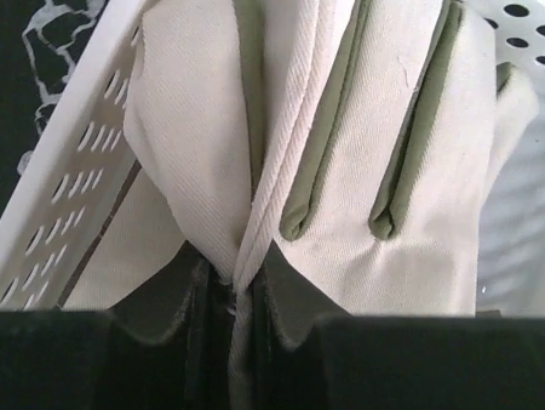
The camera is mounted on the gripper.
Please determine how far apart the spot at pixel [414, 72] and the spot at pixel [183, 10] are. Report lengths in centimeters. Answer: About 7.7 centimeters
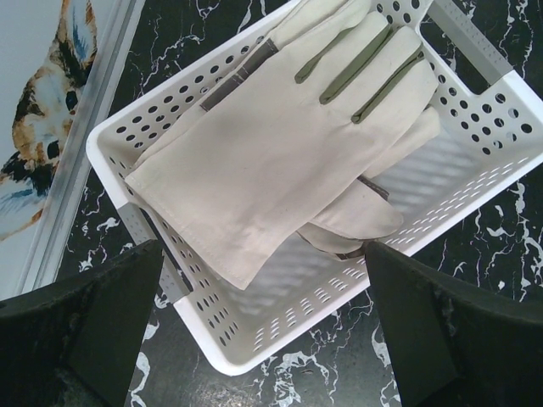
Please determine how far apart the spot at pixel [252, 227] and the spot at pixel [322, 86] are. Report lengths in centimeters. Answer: About 13.8 centimeters
